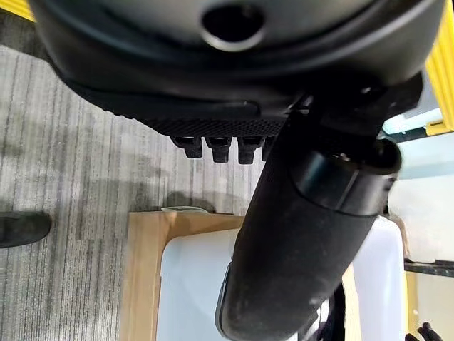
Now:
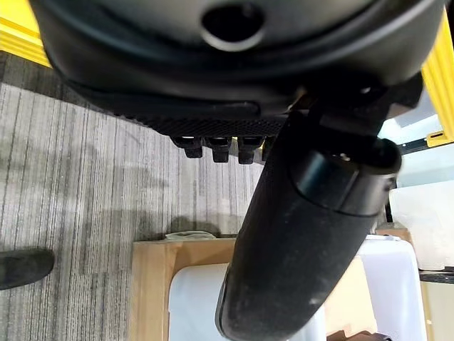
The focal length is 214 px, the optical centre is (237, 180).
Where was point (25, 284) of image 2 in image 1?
[22, 245]
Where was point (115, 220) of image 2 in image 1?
[112, 190]
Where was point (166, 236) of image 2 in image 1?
[161, 209]
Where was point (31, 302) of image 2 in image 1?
[28, 262]
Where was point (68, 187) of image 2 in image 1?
[65, 154]
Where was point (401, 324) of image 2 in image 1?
[383, 303]
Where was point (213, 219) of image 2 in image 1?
[209, 197]
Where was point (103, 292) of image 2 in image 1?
[99, 258]
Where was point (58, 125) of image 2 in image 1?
[55, 91]
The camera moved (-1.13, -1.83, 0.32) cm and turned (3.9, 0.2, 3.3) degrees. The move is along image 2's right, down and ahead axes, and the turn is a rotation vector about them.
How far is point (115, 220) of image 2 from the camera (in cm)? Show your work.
Same point in image 1: (112, 190)
Lens distortion: small
With the camera's turn undone = (112, 190) rotated by (-3.9, -0.2, -3.3) degrees = (111, 212)
Disparity in y = 212 - 220 = -8 px, too small to triangulate
Depth by eye ≈ 50.6 cm
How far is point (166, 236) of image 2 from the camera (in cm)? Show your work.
Same point in image 1: (161, 209)
Lens distortion: small
With the camera's turn undone = (161, 209) rotated by (-3.9, -0.2, -3.3) degrees = (161, 228)
Disparity in y = 228 - 236 = -8 px, too small to triangulate
Depth by eye ≈ 56.7 cm
